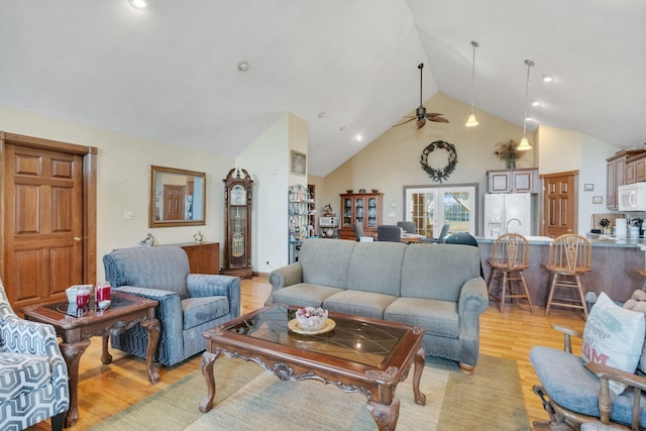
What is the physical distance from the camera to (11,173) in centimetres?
343

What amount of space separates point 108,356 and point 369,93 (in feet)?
19.3

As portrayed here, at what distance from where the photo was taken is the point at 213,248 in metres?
5.43

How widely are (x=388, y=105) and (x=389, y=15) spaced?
2.94 meters

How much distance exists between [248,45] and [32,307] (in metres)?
3.46

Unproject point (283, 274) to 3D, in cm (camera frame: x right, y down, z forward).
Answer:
(-43, 63, 337)

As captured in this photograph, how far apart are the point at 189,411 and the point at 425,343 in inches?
69.6

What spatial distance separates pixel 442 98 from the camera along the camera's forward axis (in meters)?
8.06

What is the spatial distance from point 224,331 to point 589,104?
211 inches

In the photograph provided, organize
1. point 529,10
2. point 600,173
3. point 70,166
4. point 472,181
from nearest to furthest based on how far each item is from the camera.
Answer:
point 529,10
point 70,166
point 600,173
point 472,181

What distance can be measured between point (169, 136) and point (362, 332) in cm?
440

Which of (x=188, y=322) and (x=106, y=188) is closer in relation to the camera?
(x=188, y=322)

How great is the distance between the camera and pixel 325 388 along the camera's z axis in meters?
2.26

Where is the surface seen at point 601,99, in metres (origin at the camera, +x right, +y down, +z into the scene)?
(3.57, -1.49, 4.05)

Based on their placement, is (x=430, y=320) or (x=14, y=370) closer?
(x=14, y=370)

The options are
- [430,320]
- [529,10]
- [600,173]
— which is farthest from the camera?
[600,173]

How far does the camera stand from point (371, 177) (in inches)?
354

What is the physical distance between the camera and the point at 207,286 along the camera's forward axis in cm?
298

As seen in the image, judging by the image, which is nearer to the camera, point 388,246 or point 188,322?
point 188,322

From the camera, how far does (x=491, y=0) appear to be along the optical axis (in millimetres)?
3229

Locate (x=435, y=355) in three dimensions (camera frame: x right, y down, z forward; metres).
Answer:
(0.91, 1.13, 2.55)

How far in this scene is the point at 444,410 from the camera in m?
1.99

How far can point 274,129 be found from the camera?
5.79 m
